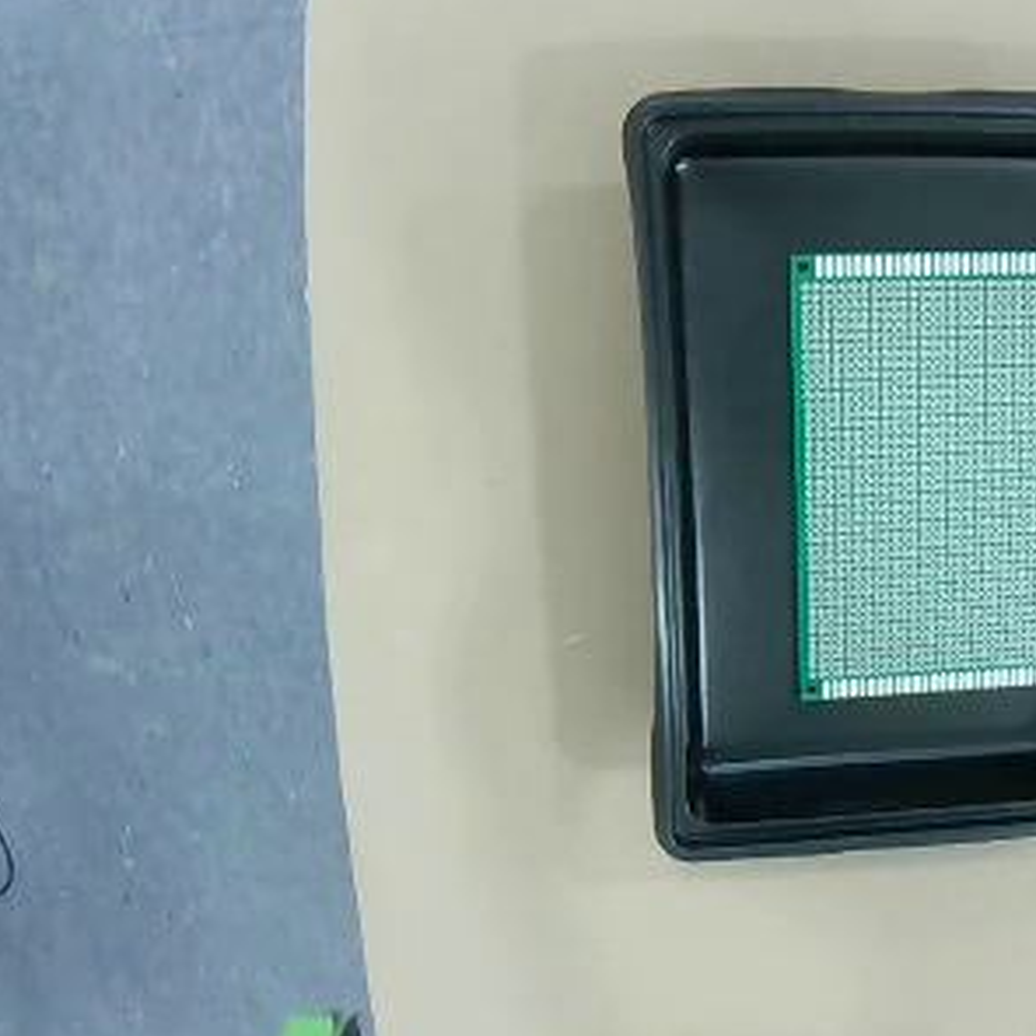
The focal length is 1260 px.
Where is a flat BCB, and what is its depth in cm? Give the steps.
Location: (939, 477)
Endpoints: (943, 253), (943, 691)
Apparent span = 691 − 253 = 438 px
Actual span ≈ 11.8 cm
Depth = focal length × actual span ÷ apparent span = 1260 × 11.8 ÷ 438 = 33.9 cm
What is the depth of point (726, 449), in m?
0.318
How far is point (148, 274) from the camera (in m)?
1.091
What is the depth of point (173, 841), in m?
1.307
